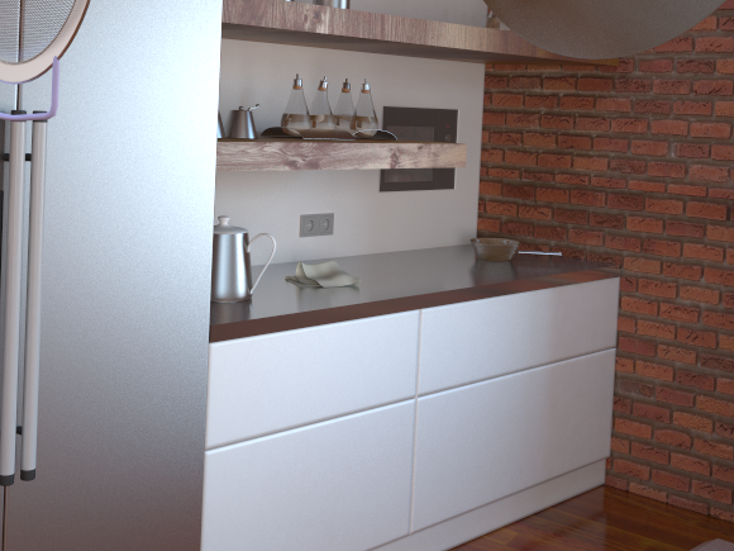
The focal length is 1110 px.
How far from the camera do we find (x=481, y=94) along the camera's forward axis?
4.67 metres

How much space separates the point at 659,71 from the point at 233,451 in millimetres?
2190

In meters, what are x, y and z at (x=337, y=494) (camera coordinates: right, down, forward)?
(-0.08, 0.62, 3.30)

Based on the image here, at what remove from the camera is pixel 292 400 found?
3.12 metres

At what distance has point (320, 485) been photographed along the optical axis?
325 cm

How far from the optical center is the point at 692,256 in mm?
4071

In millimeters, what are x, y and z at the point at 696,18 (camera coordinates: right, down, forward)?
(178, -138, 581)

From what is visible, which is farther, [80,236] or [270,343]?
[270,343]

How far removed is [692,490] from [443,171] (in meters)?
1.56

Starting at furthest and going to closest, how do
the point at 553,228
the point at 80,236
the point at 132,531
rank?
the point at 553,228
the point at 132,531
the point at 80,236

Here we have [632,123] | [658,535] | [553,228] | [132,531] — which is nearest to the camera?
[132,531]

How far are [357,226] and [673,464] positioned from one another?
4.87ft

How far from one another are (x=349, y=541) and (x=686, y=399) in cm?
149

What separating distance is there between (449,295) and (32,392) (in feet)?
4.82

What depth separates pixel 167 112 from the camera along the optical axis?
8.76ft

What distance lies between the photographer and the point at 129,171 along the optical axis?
8.59 feet

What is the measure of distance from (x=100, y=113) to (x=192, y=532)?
1090 mm

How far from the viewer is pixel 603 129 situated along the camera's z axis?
4287 millimetres

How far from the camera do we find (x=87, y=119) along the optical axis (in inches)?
99.2

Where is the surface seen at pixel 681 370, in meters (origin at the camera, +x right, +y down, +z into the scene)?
(1.17, 0.35, 4.16)

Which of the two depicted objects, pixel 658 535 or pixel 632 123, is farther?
pixel 632 123

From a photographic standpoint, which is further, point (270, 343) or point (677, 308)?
point (677, 308)

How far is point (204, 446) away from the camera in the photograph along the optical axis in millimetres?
2908
